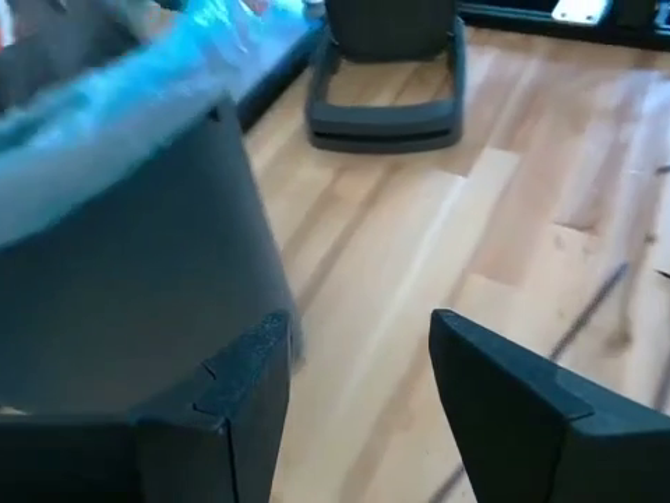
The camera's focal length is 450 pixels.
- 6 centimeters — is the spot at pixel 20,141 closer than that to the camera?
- No.
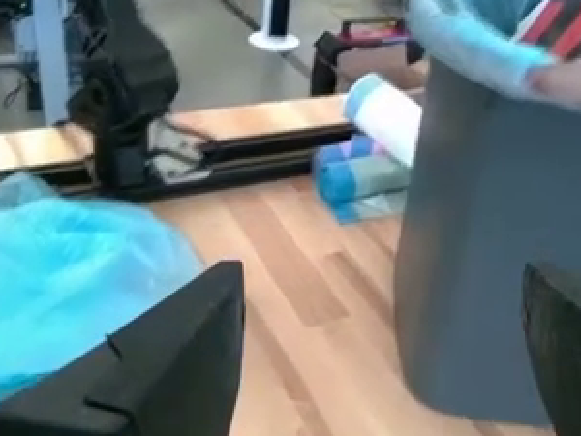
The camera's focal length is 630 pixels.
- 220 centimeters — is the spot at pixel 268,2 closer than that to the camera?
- No.
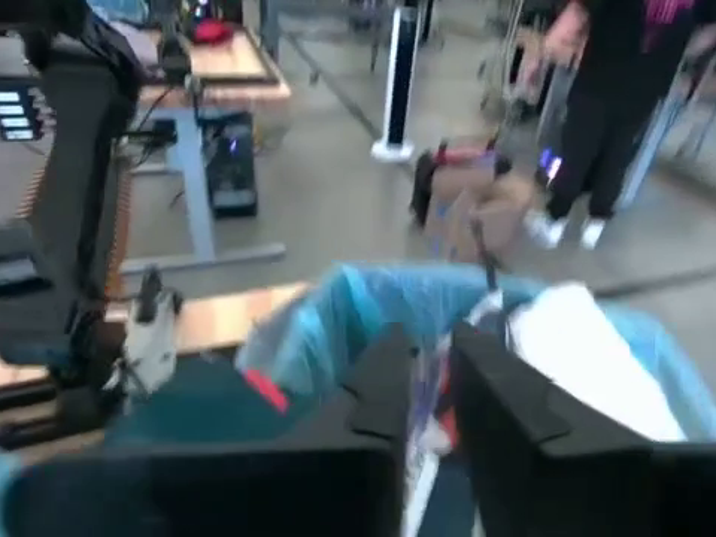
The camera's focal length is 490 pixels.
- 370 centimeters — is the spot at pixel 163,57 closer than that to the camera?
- Yes.
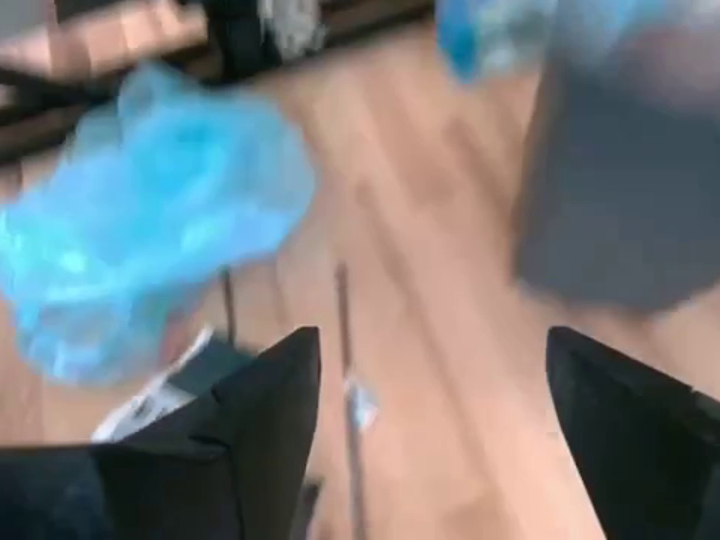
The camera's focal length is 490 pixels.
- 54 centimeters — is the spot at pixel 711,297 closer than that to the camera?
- Yes.
